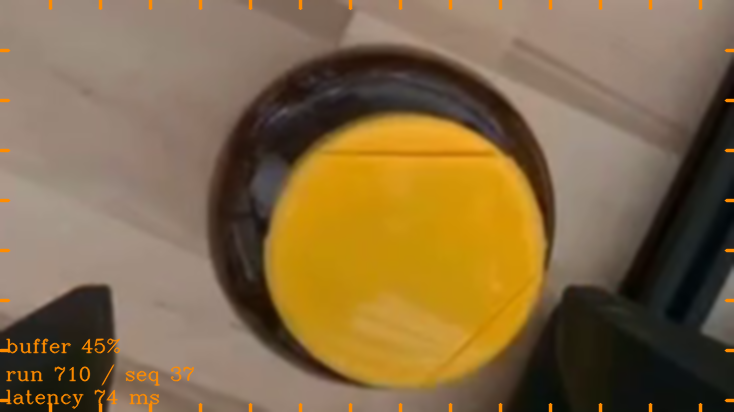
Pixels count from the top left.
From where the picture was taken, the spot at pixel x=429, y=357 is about 15.1 centimeters away.
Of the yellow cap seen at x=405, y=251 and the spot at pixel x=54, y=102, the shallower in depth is the yellow cap seen at x=405, y=251.
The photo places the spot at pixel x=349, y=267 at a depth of 14.7 centimeters.
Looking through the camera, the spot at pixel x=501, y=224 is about 14.9 centimeters away.
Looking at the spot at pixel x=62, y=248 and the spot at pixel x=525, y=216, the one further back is the spot at pixel x=62, y=248.
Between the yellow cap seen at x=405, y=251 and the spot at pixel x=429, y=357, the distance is 1.9 centimeters.
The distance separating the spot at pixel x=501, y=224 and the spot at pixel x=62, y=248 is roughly 17.5 centimeters.
